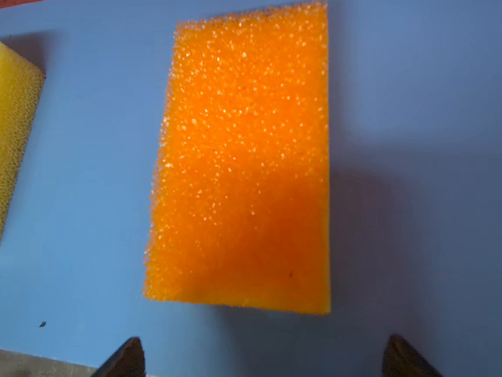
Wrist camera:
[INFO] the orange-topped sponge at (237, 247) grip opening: 0.07 m
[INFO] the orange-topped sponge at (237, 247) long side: 0.11 m
